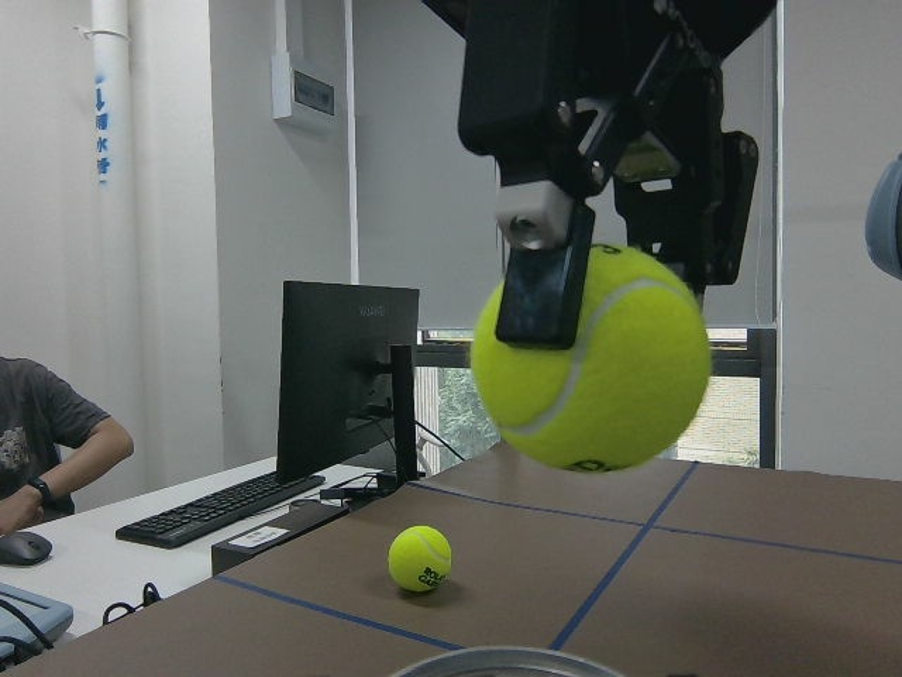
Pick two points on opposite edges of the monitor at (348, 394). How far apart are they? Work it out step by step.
Real size ~ 31.7 cm
Edges: (346, 458), (353, 285)
Apparent size = sqrt((353 - 346)**2 + (458 - 285)**2) = 173 px
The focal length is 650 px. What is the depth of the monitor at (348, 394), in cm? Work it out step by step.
Distance from the camera = focal length * real size / apparent size = 650 * 31.7 / 173 = 119.1 cm
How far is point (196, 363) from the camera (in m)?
2.417
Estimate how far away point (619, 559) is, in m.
0.790
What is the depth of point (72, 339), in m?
2.560
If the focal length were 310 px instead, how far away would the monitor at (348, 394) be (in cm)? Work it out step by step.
Distance from the camera = focal length * real size / apparent size = 310 * 31.7 / 173 = 56.8 cm
